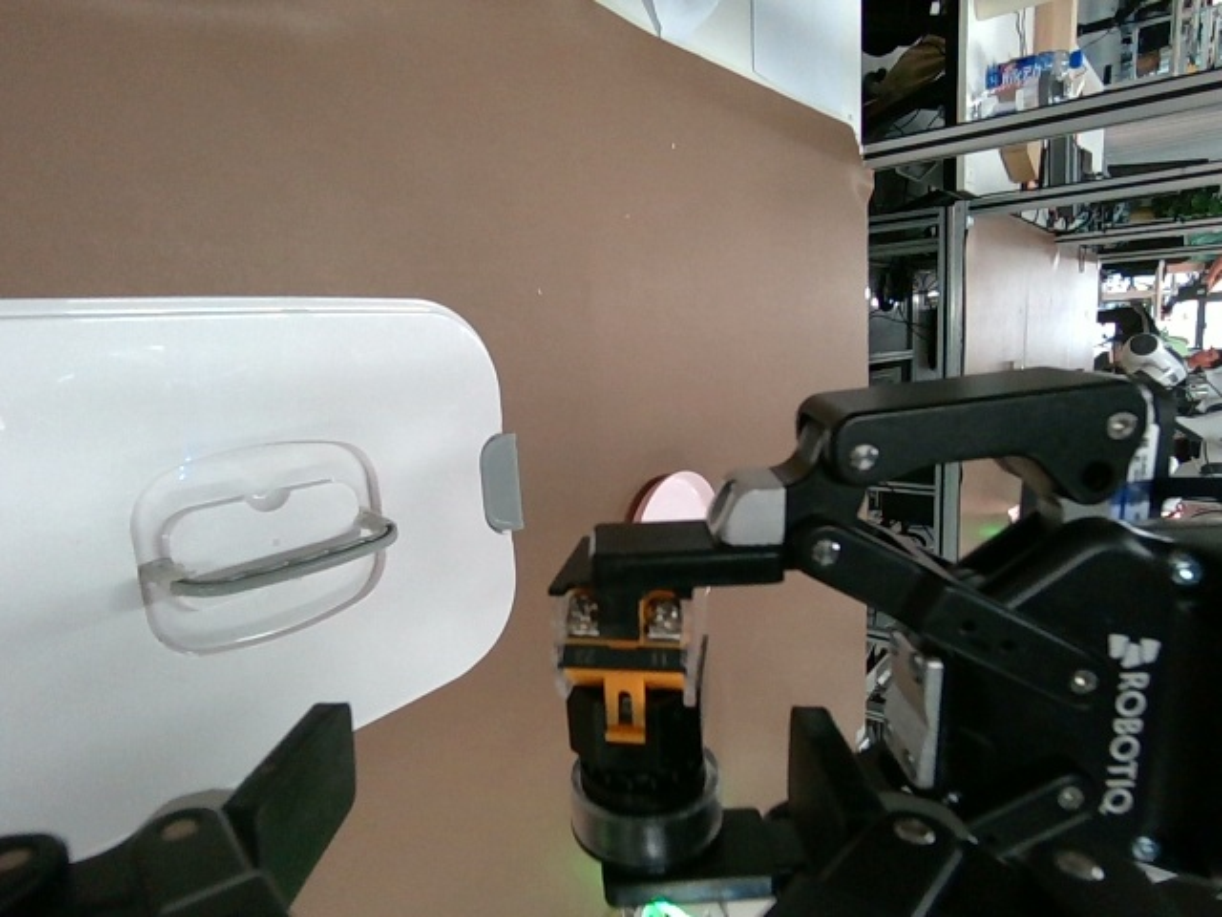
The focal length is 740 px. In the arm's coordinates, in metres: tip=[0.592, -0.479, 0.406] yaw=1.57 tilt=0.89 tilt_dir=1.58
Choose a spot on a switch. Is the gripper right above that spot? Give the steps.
Switch: at (638, 738)
Where the gripper would land: (146, 588)
Gap right in the picture ≈ 0.011 m
Gap up in the picture ≈ 0.000 m
Picture right, in the arm's axes = (cos(yaw), sin(yaw)) = (cos(1.57), sin(1.57)) = (0.001, 1.000)
Picture up, in the arm's axes = (-sin(yaw), cos(yaw)) = (-1.000, 0.001)
Move = gap right × picture right + gap up × picture up = 0.011 × (0.001, 1.000) + 0.000 × (-1.000, 0.001) = (0.000, 0.011) m
New position = tip + move = (0.592, -0.479) + (0.000, 0.011) = (0.592, -0.468) m
Length of the move = √(0.000² + 0.011²) = 0.011 m
Lined up (within 0.02 m)? 0.011 < 0.02, so yes
